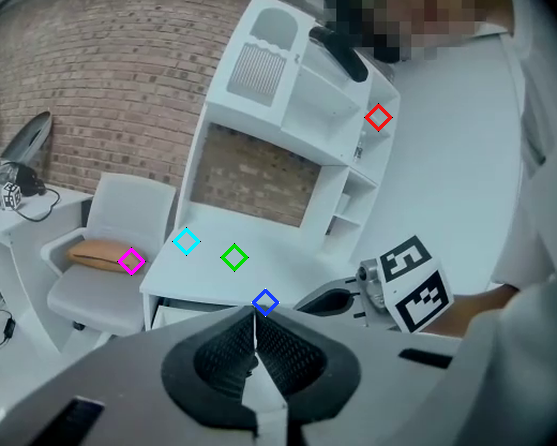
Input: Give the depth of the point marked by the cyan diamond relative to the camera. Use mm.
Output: 511mm
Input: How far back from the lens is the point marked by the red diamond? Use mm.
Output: 909mm
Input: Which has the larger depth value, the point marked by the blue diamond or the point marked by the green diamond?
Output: The point marked by the green diamond
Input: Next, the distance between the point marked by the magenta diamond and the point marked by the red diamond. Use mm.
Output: 1635mm
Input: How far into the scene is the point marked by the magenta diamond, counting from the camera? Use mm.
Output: 537mm
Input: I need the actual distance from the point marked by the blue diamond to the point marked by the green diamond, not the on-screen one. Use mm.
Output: 212mm
